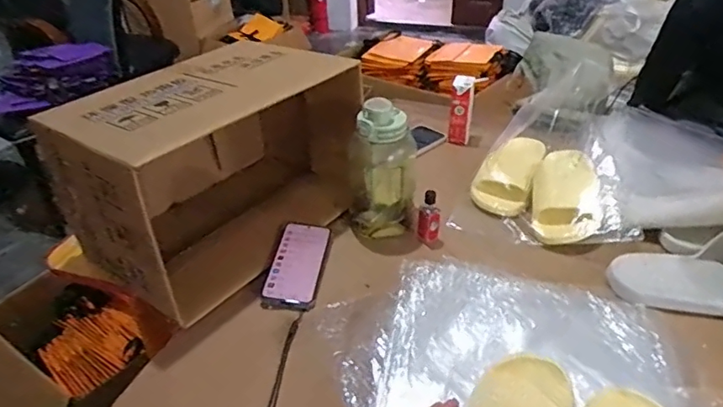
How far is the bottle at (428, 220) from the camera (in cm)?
83.8
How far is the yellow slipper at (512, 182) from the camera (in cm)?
97.3
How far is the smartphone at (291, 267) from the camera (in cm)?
80.1
